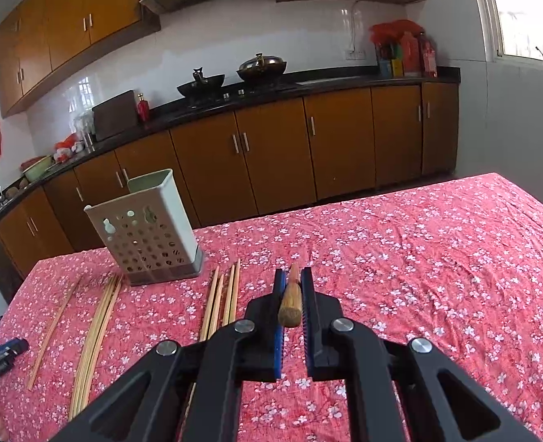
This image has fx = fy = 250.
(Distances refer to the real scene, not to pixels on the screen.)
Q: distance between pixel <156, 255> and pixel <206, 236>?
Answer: 0.11 m.
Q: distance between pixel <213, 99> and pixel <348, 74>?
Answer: 1.05 m.
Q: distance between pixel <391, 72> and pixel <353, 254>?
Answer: 1.79 m.
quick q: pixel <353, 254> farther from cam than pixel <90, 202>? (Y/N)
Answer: N.
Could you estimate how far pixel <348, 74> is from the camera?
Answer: 1.65 m.
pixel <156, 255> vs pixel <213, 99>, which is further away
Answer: Pixel <213, 99>.
